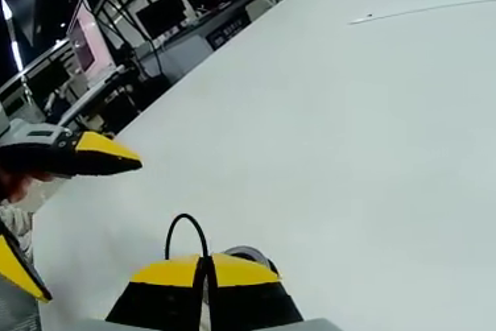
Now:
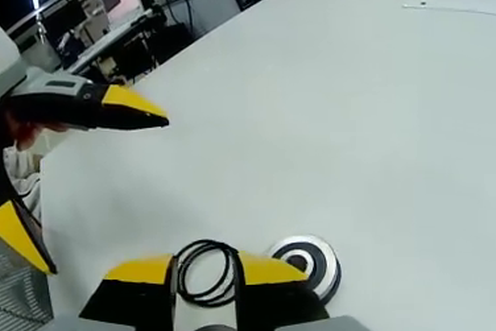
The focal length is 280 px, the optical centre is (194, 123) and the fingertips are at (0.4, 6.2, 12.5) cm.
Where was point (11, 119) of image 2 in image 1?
[0, 170]
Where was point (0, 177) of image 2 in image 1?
out of view
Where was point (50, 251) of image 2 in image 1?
[44, 279]
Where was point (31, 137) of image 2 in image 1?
[21, 189]
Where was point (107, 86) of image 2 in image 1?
[81, 134]
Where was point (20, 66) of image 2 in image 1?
[2, 117]
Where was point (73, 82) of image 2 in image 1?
[51, 131]
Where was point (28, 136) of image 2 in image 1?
[18, 187]
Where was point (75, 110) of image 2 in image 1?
[53, 158]
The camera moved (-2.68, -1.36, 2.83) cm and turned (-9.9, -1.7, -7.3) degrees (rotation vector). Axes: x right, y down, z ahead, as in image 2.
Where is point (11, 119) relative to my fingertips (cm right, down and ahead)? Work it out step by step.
In image 1: (0, 170)
Lens distortion: too large to triangulate
Depth by eye ~ 20.2 cm
Right of the camera ~ -15.6 cm
Down from the camera ~ -0.3 cm
From the fingertips = (right, down, depth) - fingertips = (-15.6, -0.3, 20.2) - (0.4, 6.2, 12.5) = (-16.0, -6.5, 7.7) cm
Between the fingers? no
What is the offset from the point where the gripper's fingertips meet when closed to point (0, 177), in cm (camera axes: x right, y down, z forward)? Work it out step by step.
In image 1: out of view, so can't triangulate
Depth by eye ~ 14.5 cm
Right of the camera ~ -12.3 cm
Down from the camera ~ 3.4 cm
From the fingertips = (right, down, depth) - fingertips = (-12.3, 3.4, 14.5) - (0.4, 6.2, 12.5) = (-12.7, -2.8, 2.0) cm
Between the fingers? no
